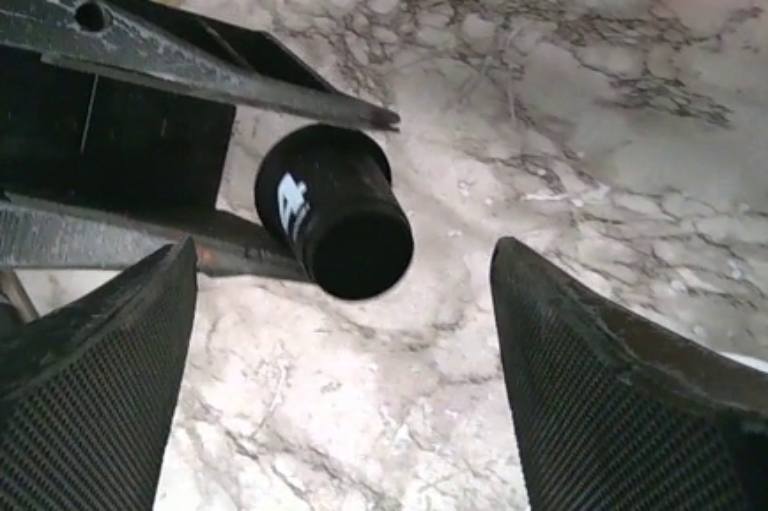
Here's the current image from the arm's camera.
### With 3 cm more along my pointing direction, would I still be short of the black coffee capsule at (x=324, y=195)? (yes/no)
no

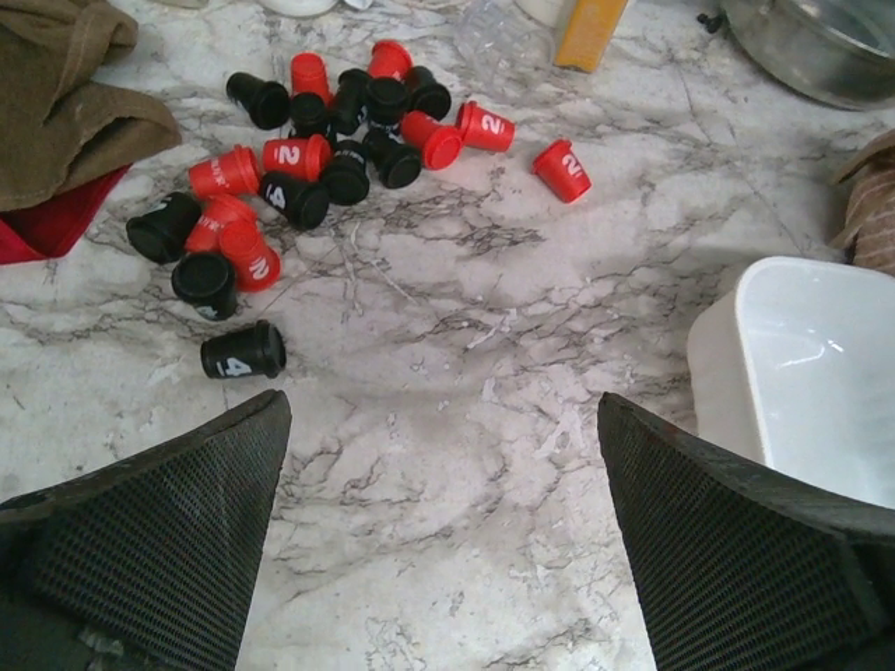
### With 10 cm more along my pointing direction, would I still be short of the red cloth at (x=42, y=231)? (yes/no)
yes

